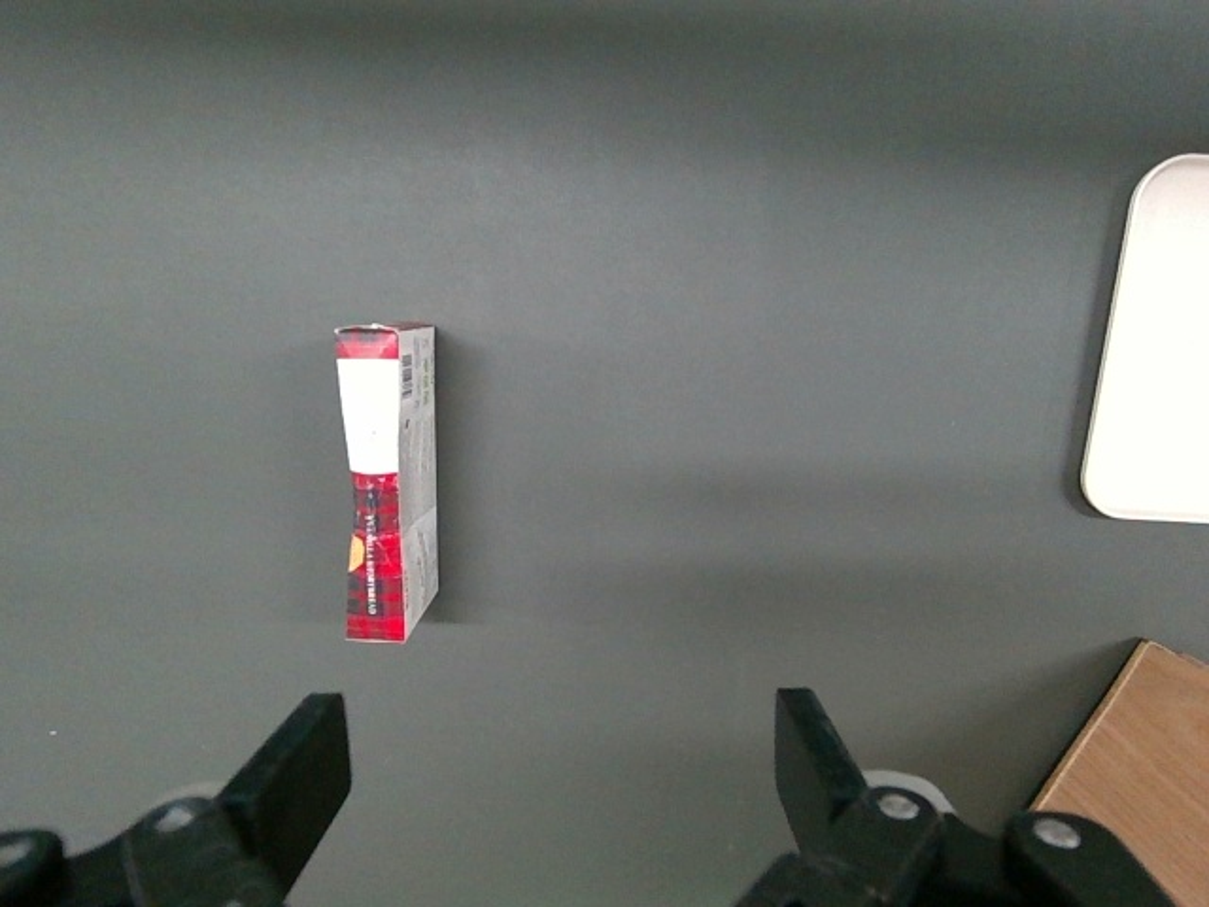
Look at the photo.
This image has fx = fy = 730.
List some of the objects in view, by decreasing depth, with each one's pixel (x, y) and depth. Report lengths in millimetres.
- white plastic tray: [1147, 454]; 548 mm
- brown wooden block: [1140, 766]; 540 mm
- red and white box: [386, 373]; 434 mm

